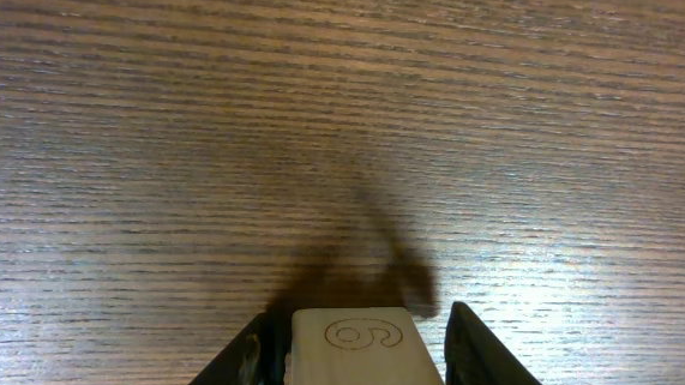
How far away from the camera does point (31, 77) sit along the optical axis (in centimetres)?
7.7

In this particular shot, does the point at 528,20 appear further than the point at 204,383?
Yes

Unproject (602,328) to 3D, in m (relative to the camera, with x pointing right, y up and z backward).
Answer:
(0.076, -0.040, -0.111)

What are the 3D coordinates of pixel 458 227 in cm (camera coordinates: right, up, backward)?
(2.9, -0.9, -9.7)

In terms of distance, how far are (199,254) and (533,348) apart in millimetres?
95

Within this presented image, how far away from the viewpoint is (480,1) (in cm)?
8.3

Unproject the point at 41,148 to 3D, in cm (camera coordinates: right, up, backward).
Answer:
(-6.2, 0.9, -8.1)

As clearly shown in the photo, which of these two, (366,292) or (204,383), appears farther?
(366,292)

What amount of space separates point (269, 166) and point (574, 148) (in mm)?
74

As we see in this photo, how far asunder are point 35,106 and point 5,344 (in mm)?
57

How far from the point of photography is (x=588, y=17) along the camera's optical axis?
3.41 inches

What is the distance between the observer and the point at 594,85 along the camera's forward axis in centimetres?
9.1

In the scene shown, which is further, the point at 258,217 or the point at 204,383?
the point at 258,217

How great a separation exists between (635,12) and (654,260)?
0.067 metres

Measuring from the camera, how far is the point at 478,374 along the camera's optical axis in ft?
0.224

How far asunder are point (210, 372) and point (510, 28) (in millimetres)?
92

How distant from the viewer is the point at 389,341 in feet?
0.279

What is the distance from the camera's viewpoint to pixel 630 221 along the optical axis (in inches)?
4.03

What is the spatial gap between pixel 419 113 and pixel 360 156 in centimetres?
1.7

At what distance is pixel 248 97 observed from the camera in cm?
8.3

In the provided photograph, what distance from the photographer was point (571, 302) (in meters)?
0.107
